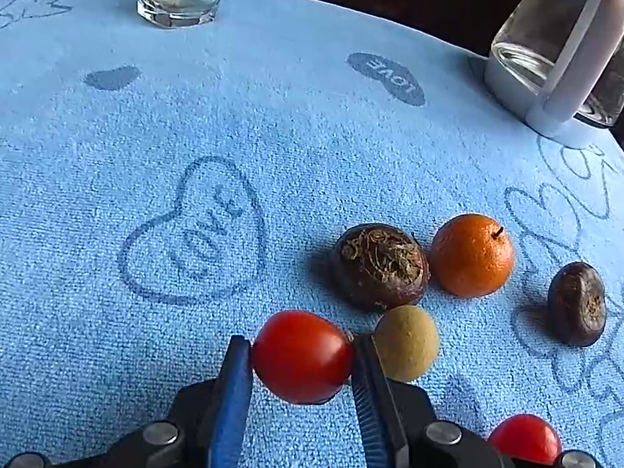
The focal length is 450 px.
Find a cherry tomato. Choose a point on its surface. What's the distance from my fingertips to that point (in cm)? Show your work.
Where the fingertips would meet: pixel (299, 349), depth ≈ 13.1 cm
Cherry tomato: pixel (303, 352), depth ≈ 11.4 cm
Ahead = object depth − fingertip depth = 11.4 − 13.1 = -1.7 cm
Right of the fingertips ≈ 0.1 cm
Down from the fingertips ≈ -0.3 cm
Total distance = √(ahead² + right² + down²) = √((-1.7)² + 0.1² + (-0.3)²) = 1.7 cm
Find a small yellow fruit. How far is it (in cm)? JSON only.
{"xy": [405, 336], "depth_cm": 15.1}
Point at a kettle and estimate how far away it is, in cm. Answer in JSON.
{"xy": [563, 61], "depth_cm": 30.9}
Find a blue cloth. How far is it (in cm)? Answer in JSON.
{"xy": [23, 220], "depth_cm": 15.6}
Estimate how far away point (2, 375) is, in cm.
11.6
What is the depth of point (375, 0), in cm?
164.5
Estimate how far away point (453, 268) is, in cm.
18.8
